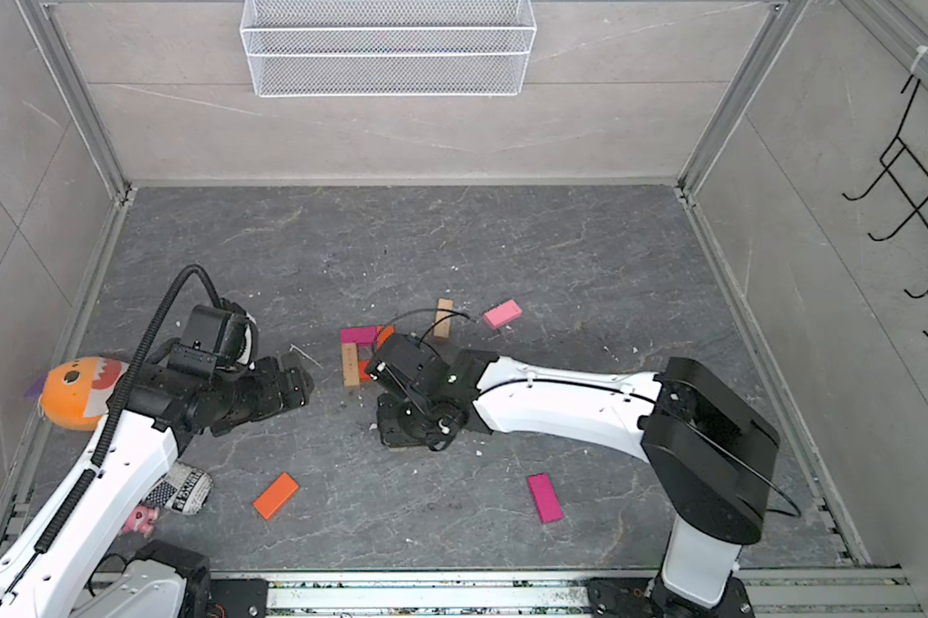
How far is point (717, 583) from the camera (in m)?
0.59
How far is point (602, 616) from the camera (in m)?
0.74
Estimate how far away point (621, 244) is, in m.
1.14
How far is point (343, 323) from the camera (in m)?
1.02
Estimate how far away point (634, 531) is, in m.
0.82
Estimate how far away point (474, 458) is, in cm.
87.8
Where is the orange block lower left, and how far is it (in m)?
(283, 486), 0.840 m
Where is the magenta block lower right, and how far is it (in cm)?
(549, 510), 83.0 cm
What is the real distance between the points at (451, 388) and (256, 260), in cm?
57.7
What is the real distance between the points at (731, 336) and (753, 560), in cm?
35.1
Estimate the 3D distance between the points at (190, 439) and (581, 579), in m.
0.56
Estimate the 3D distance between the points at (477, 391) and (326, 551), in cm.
36.5
